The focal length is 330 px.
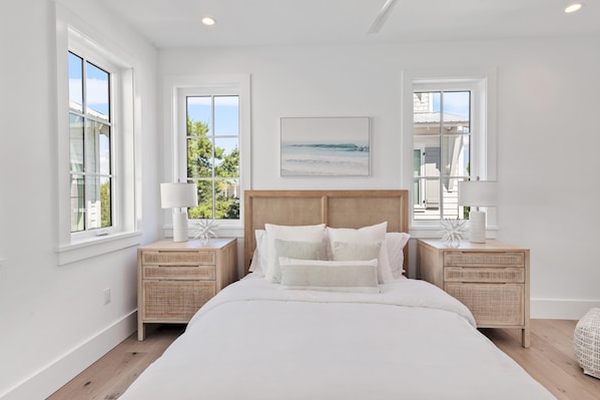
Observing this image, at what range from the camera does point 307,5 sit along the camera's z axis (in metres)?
2.46

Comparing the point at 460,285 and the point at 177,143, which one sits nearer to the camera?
the point at 460,285

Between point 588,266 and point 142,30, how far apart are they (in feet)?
14.9

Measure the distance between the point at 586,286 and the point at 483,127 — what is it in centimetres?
174

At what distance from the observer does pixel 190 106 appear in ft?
11.0

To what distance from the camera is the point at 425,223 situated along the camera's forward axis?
3.18m

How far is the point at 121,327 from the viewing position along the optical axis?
2.67 metres

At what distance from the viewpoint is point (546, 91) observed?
2986 millimetres

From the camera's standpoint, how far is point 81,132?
2.41 meters

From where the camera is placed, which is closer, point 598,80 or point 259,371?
point 259,371

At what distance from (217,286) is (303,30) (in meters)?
2.28

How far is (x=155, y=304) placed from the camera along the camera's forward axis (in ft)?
8.76

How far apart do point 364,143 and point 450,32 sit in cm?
122

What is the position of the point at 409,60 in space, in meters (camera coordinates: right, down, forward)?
(1.04, -1.32, 3.07)

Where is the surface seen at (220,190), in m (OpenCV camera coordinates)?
(-0.80, -0.09, 3.34)

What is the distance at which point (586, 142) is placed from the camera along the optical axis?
2.96 meters

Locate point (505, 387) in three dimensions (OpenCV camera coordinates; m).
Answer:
(0.71, 0.65, 1.13)

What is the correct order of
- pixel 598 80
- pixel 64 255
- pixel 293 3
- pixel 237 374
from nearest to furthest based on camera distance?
pixel 237 374 → pixel 64 255 → pixel 293 3 → pixel 598 80

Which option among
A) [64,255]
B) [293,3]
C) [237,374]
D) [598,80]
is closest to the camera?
[237,374]

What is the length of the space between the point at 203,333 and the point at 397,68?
279 cm

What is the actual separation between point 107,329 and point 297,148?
7.04 ft

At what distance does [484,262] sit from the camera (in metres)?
2.55
